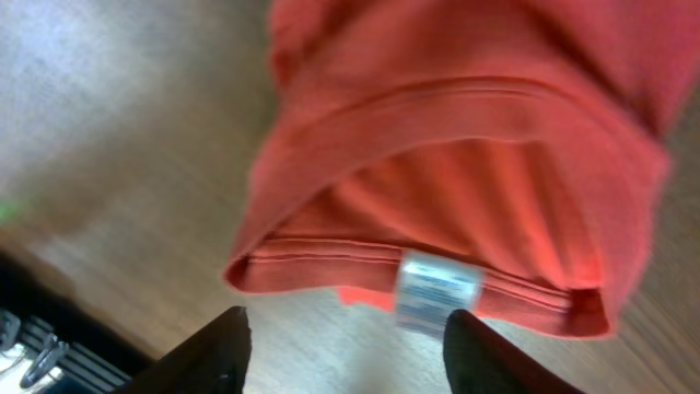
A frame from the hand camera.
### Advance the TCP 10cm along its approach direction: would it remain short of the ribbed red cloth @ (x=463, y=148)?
No.

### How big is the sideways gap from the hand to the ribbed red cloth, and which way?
Right 5.0cm.

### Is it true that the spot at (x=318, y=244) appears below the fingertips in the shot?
No.

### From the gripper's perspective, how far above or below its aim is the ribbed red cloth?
Up 2.6cm.

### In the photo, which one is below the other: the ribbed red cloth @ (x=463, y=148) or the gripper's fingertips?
The gripper's fingertips.

